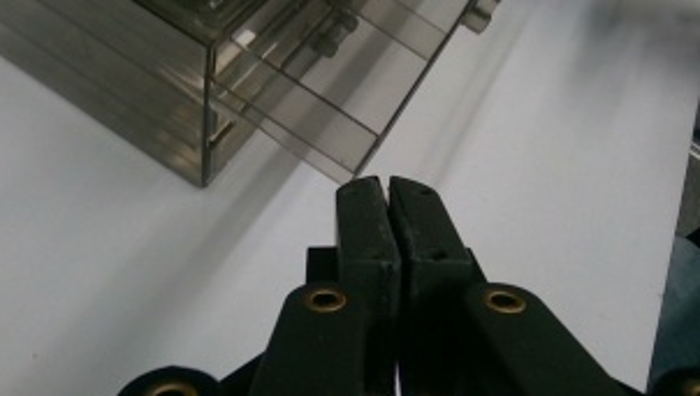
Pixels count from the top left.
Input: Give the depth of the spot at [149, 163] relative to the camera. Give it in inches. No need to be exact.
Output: 10 inches.
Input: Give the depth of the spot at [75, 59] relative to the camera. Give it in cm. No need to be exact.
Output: 21 centimeters.
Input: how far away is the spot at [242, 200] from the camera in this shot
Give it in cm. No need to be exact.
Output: 25 centimeters.
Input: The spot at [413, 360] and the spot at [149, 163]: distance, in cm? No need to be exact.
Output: 20 centimeters.
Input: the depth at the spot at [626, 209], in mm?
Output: 320 millimeters.
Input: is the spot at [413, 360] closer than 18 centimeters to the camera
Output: Yes.
